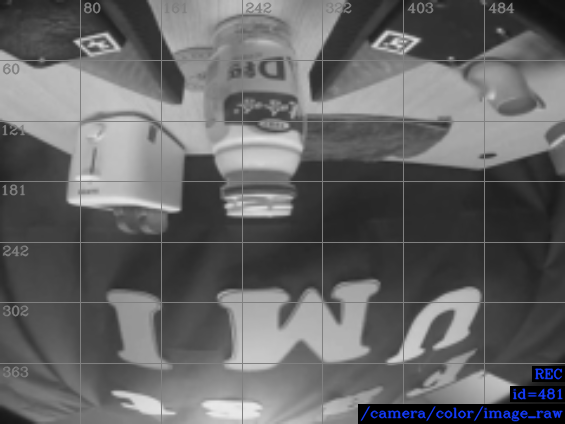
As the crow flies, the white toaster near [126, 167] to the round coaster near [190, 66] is 172 mm.
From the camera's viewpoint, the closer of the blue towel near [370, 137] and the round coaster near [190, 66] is the round coaster.
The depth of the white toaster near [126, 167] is 272 mm.
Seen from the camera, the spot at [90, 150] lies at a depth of 254 mm.
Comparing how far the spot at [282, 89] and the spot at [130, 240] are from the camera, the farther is the spot at [130, 240].
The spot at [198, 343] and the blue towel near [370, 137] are 575 mm apart.
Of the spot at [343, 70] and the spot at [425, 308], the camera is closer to the spot at [343, 70].
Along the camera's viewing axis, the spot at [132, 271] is 455 mm out.
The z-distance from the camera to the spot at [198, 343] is 452 mm.
